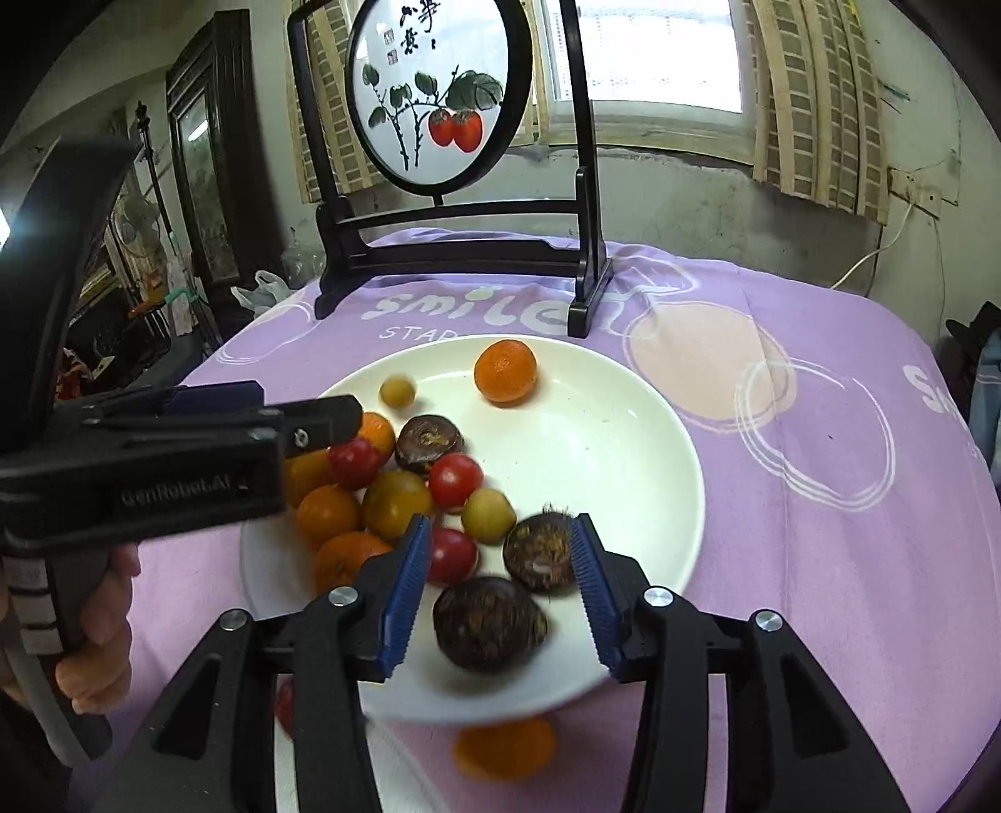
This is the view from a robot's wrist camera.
Q: For my lab report, what is the width of the orange fruit near (x=505, y=371)? A rough figure will do.
A: 43 millimetres
Q: Q: distance between the orange fruit near (x=505, y=371) and the white plate near (x=595, y=441)? A rough figure will do.
A: 74 millimetres
